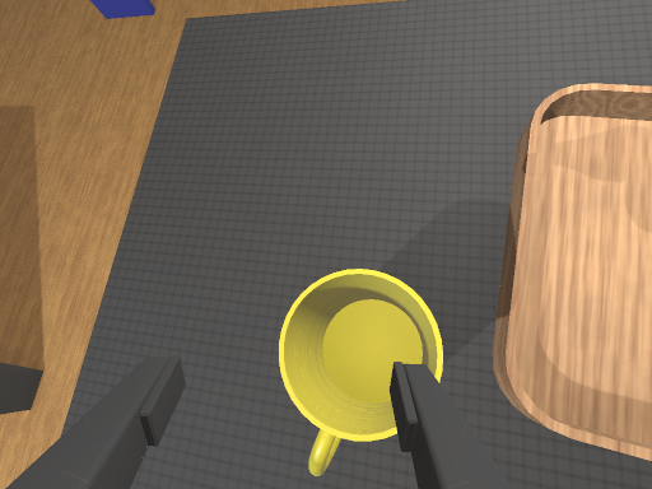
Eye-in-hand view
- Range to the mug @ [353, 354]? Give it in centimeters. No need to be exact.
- 29 cm
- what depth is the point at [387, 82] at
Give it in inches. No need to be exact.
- 15 in
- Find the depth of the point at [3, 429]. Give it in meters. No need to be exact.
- 1.22 m
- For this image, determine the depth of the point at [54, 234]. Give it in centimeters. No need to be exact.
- 143 cm
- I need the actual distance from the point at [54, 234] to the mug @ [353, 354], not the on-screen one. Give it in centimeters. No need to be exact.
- 162 cm
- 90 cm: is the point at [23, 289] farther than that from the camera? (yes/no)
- Yes
